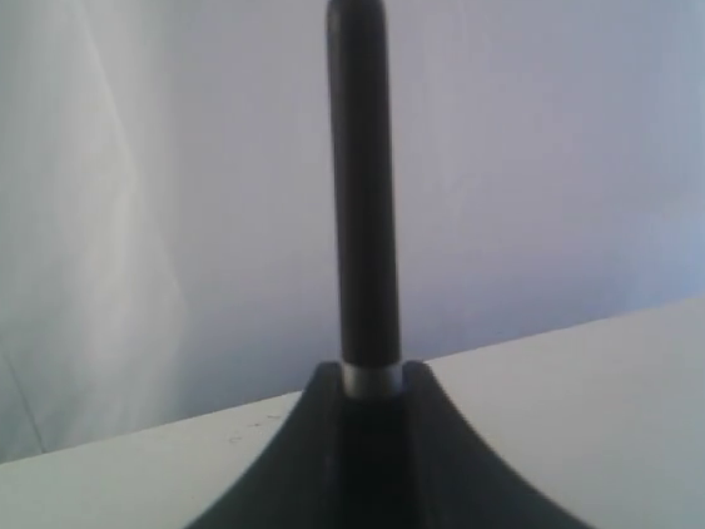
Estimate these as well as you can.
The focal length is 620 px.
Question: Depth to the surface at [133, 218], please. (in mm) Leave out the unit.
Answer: 514

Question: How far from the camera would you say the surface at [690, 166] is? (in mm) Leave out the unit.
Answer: 541

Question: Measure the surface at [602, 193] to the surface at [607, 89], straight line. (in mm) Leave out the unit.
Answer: 90

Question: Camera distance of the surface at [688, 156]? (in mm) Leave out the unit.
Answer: 537

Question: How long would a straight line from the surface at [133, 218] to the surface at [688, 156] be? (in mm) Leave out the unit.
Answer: 478

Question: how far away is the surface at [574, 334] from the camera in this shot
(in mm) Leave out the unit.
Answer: 531

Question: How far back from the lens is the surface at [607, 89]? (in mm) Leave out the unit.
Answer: 509

